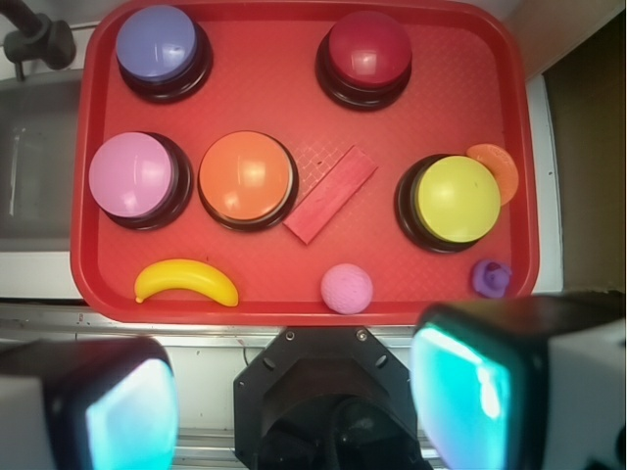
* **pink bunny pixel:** not in view
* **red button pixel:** <368, 52>
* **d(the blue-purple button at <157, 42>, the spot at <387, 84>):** 7.8 inches
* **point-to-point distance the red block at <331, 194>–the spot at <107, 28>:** 10.4 inches
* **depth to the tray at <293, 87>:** 11.7 inches
